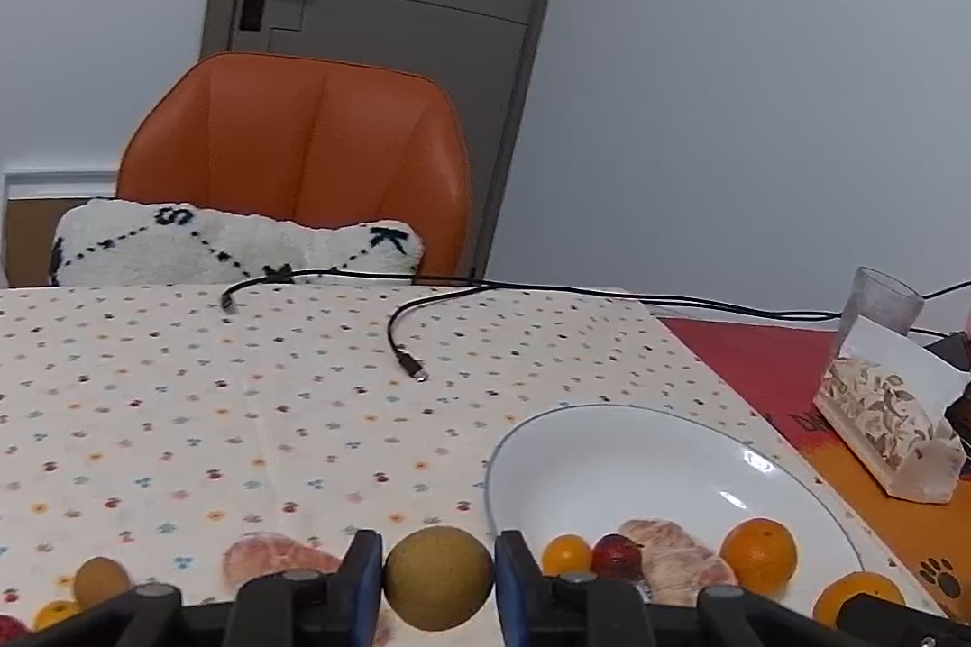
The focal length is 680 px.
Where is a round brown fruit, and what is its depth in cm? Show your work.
Position in the image: (438, 579)
Edge pixels: (438, 525), (438, 632)
Size in the image = 632 - 525 = 107 px
Actual size ≈ 2.4 cm
Depth = focal length × actual size / size in the image = 680 × 2.4 / 107 = 15.3 cm
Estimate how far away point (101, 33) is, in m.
1.277
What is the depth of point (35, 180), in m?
1.385
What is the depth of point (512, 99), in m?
1.737
